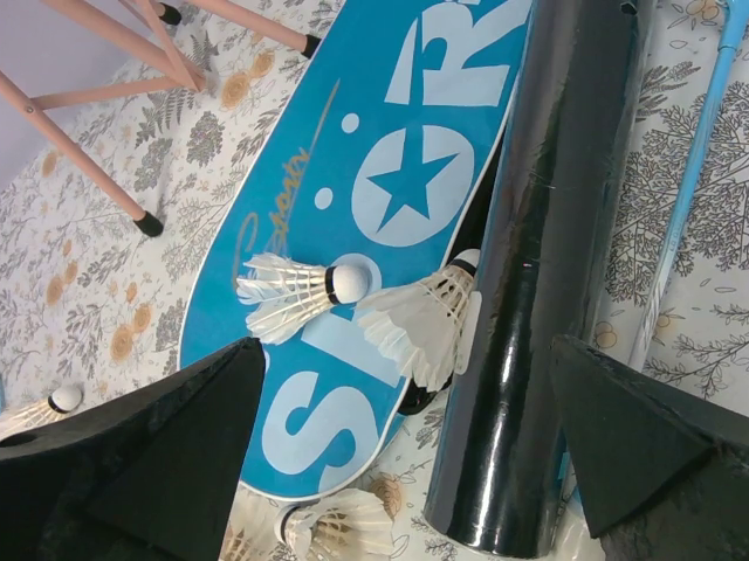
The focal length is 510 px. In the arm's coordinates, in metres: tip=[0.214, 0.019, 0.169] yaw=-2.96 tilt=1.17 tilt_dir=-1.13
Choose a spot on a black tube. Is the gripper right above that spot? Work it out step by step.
Black tube: at (495, 479)
Where the gripper would land: (528, 367)
Gap right in the image ≈ -0.016 m
Gap up in the image ≈ -0.051 m
Image right, in the arm's axes = (cos(yaw), sin(yaw)) = (cos(-2.96), sin(-2.96)) = (-0.984, -0.181)
Image up, in the arm's axes = (-sin(yaw), cos(yaw)) = (0.181, -0.984)
Move = gap right × image right + gap up × image up = -0.016 × (-0.984, -0.181) + (-0.051) × (0.181, -0.984) = (0.007, 0.053) m
New position = tip + move = (0.214, 0.019) + (0.007, 0.053) = (0.221, 0.072) m
Distance to move = √(0.007² + 0.053²) = 0.053 m
Lined up (within 0.02 m)? 0.053 ≥ 0.02, so no
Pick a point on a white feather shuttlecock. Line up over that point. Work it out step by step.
White feather shuttlecock: at (295, 291)
Where the gripper would land: (528, 367)
Gap right in the image ≈ -0.159 m
Gap up in the image ≈ 0.056 m
Image right, in the arm's axes = (cos(yaw), sin(yaw)) = (cos(-2.96), sin(-2.96)) = (-0.984, -0.181)
Image up, in the arm's axes = (-sin(yaw), cos(yaw)) = (0.181, -0.984)
Move = gap right × image right + gap up × image up = -0.159 × (-0.984, -0.181) + 0.056 × (0.181, -0.984) = (0.167, -0.026) m
New position = tip + move = (0.214, 0.019) + (0.167, -0.026) = (0.381, -0.007) m
Distance to move = √(0.167² + (-0.026)²) = 0.169 m
Lined up to begin with (within 0.02 m)? 0.169 ≥ 0.02, so no
